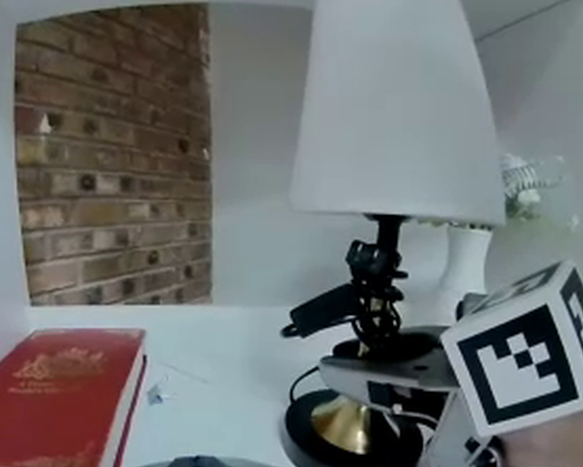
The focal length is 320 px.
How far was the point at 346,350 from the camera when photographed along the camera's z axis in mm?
264

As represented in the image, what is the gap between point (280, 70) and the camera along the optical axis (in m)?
0.879

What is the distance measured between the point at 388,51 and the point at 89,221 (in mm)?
584

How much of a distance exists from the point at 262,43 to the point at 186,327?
834 millimetres

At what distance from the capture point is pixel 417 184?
18.7 centimetres

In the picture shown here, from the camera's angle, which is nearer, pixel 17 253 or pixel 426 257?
pixel 17 253

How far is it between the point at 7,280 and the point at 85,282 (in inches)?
10.18

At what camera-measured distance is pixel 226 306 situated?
16.52 inches

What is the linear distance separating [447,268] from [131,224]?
60.9 cm

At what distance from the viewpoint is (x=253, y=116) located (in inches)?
35.58

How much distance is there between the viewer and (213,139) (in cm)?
93.3

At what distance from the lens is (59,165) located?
1.583ft

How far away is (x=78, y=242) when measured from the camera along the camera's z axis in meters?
0.525

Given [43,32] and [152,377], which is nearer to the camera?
[152,377]

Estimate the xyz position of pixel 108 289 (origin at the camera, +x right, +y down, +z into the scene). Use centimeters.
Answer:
(-38.5, 11.2, 59.2)

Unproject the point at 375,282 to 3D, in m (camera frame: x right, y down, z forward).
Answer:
(0.066, 0.037, 0.255)

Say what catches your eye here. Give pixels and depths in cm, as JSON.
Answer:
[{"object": "lamp", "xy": [396, 131], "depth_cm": 19.1}]

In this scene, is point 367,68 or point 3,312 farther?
point 3,312
